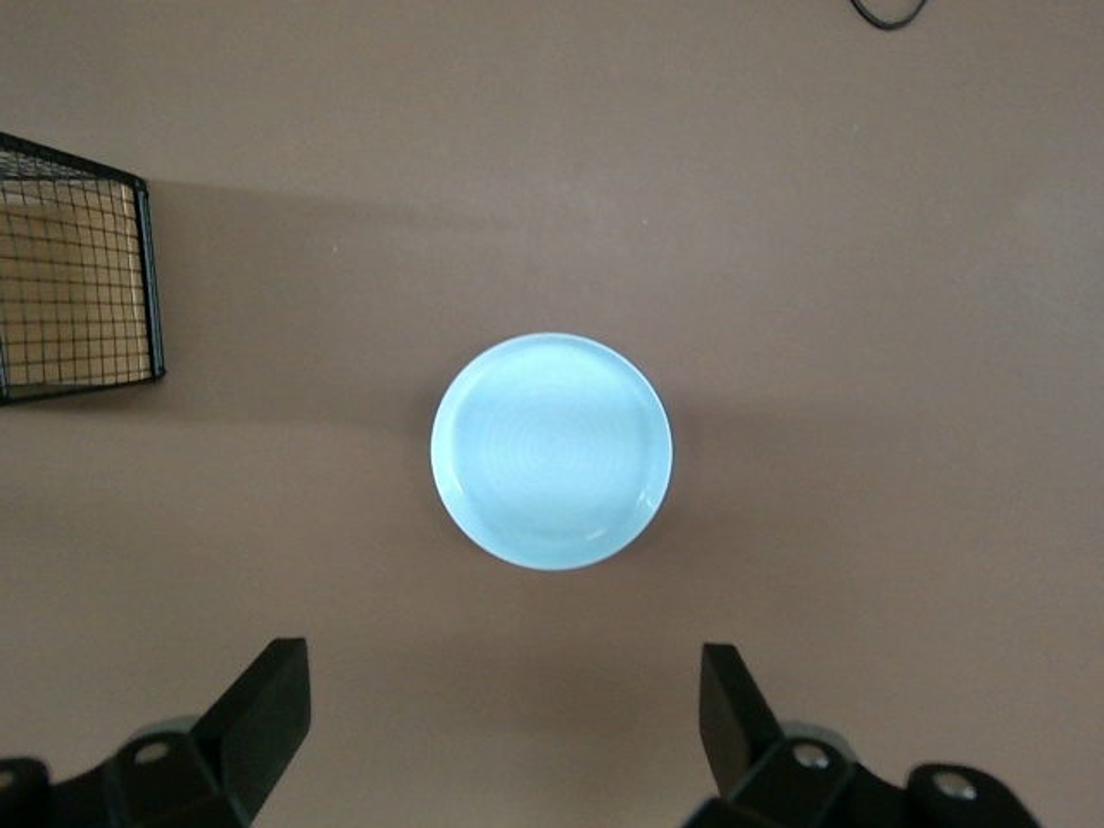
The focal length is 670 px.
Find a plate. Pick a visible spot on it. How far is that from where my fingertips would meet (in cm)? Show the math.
Where the fingertips would meet: at (512, 659), depth ≈ 16.4 cm
Plate: at (549, 444), depth ≈ 52.8 cm
Ahead = object depth − fingertip depth = 52.8 − 16.4 = 36.4 cm
Right of the fingertips ≈ 0.5 cm
Down from the fingertips ≈ -3.8 cm
Distance = √(ahead² + right² + down²) = √(36.4² + 0.5² + (-3.8)²) = 36.6 cm
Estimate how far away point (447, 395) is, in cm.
51.1
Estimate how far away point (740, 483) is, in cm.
52.8
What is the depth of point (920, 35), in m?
0.47
